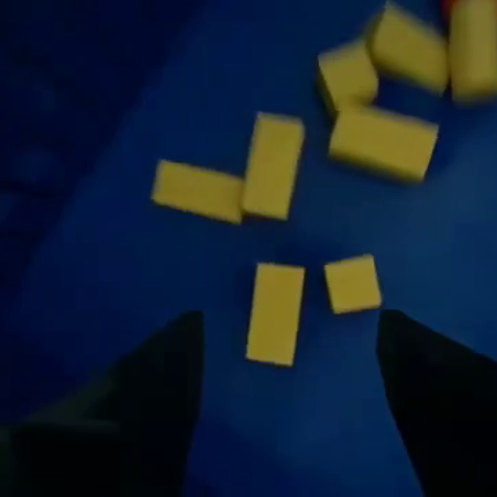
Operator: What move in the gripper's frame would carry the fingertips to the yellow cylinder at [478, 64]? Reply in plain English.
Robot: Move 4.9 inches right, 2.8 inches up and 7.8 inches forward.
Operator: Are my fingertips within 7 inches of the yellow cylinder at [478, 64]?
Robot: No
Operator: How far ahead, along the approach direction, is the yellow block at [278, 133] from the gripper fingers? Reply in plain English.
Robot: Around 7.7 inches forward.
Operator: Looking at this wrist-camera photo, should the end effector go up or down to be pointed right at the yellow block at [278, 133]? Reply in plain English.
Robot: Up, toward the yellow block at [278, 133].
